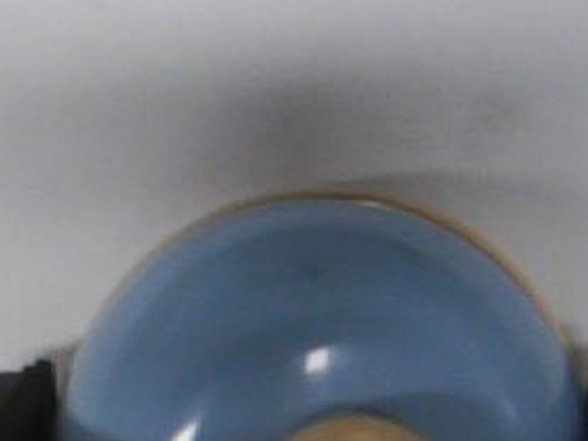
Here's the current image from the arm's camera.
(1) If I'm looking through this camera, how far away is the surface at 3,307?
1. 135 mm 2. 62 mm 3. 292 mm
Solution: 1
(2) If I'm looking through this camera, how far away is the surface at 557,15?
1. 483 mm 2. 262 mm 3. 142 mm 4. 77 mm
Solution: 3
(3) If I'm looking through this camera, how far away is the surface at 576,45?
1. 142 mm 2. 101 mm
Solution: 1
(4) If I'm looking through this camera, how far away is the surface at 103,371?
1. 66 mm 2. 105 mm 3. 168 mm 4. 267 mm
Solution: 2
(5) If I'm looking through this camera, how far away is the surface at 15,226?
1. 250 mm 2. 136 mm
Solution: 2
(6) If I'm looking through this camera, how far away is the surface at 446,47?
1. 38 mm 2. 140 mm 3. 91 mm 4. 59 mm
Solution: 2
